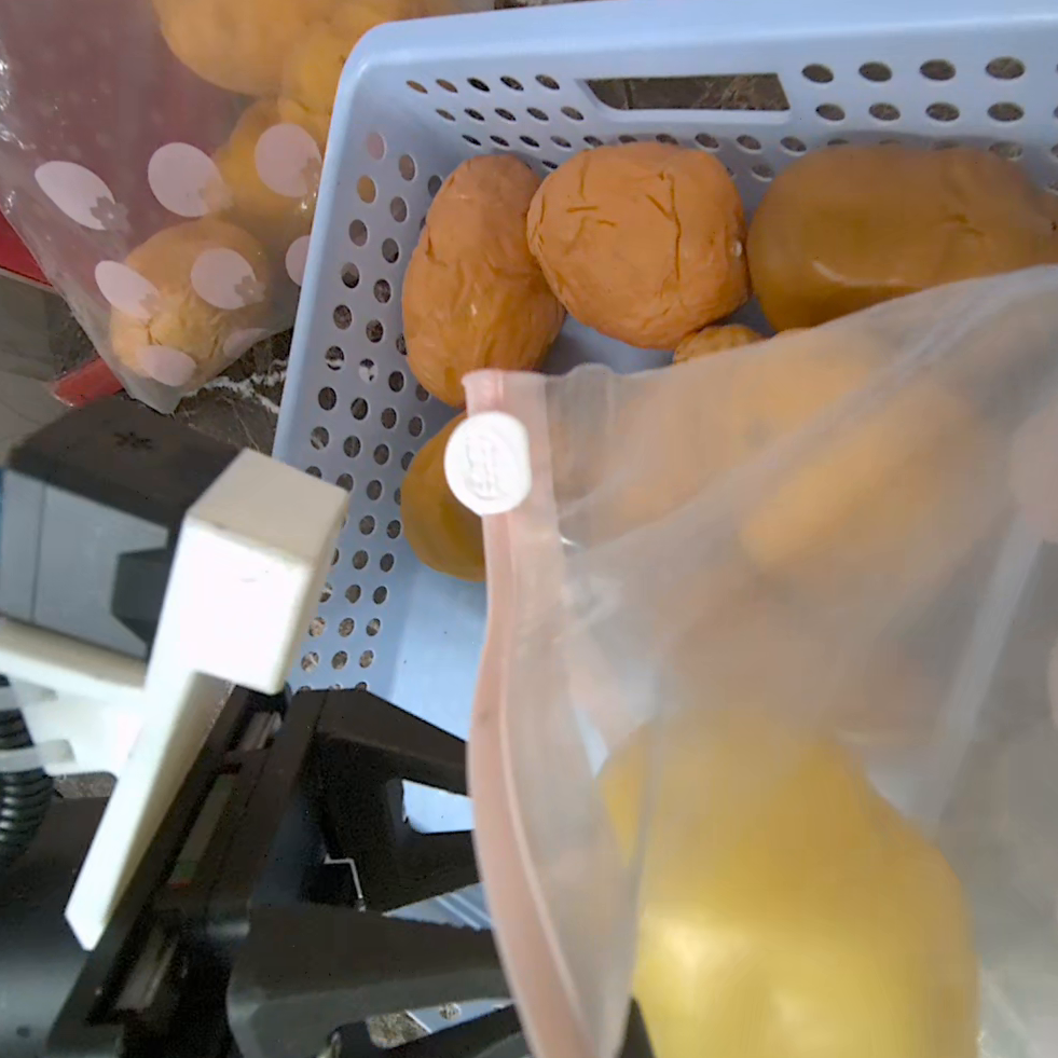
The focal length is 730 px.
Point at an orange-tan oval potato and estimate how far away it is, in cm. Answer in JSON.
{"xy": [633, 213], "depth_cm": 22.4}
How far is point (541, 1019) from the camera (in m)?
0.073
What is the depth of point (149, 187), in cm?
27.1
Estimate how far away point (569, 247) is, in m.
0.240
